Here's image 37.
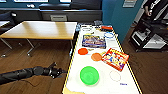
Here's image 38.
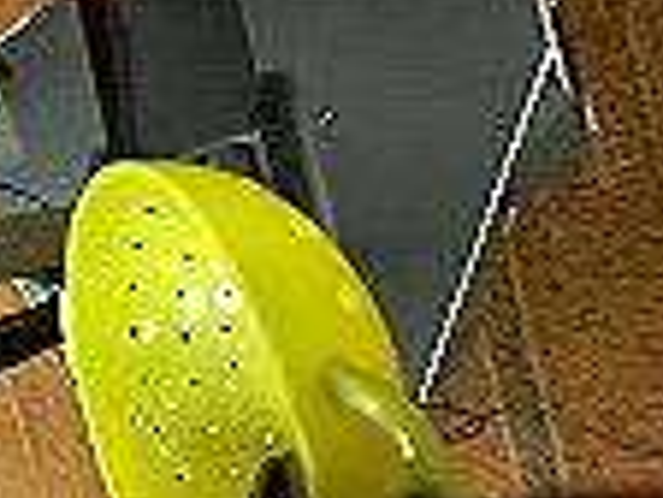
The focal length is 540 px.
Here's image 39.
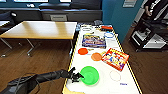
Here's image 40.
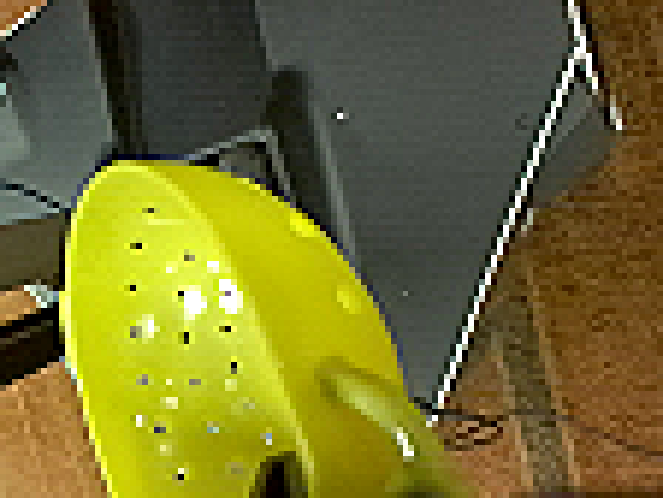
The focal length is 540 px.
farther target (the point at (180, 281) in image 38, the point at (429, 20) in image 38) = The point at (429, 20) in image 38.
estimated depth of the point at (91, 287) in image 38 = 19.0 centimeters.
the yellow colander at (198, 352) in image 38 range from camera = 19.4 centimeters.
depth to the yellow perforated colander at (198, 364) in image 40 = 19.7 centimeters.
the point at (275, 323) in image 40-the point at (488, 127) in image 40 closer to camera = The point at (275, 323) in image 40.
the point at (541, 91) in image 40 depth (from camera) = 39.0 centimeters.
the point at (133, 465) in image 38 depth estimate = 18.8 centimeters.
